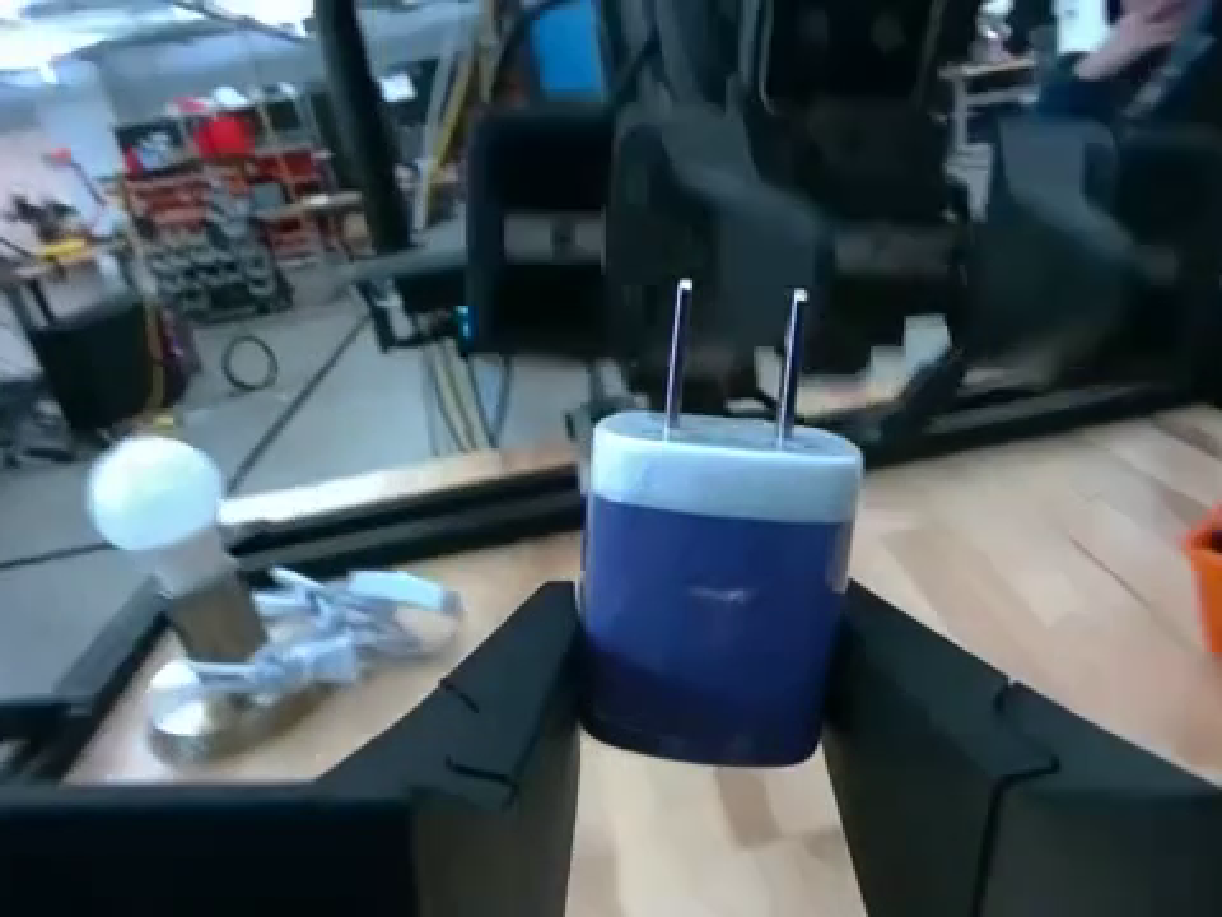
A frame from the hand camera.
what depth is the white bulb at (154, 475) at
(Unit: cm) 38.4
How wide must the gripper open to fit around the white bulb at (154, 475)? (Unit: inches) 2.2
